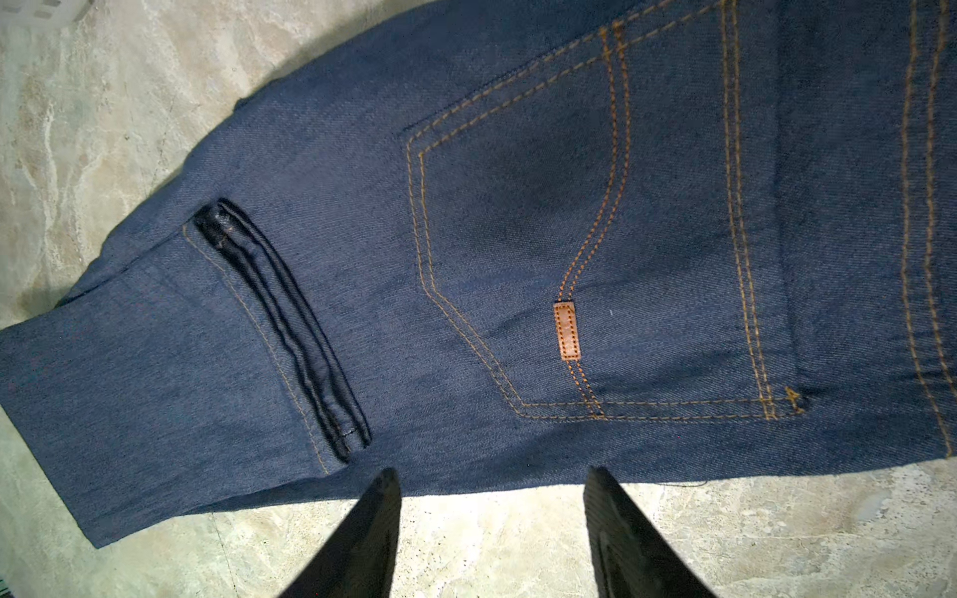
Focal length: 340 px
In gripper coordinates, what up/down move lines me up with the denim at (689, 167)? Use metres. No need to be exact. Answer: It's 0.07 m up.
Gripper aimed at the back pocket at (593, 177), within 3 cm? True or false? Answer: false
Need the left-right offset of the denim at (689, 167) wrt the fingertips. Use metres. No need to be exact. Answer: Around 0.08 m to the right.
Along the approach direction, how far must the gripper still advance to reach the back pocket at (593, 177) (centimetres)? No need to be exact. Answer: Roughly 8 cm ahead of the tips.
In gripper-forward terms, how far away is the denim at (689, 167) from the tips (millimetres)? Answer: The denim at (689, 167) is 71 mm ahead.
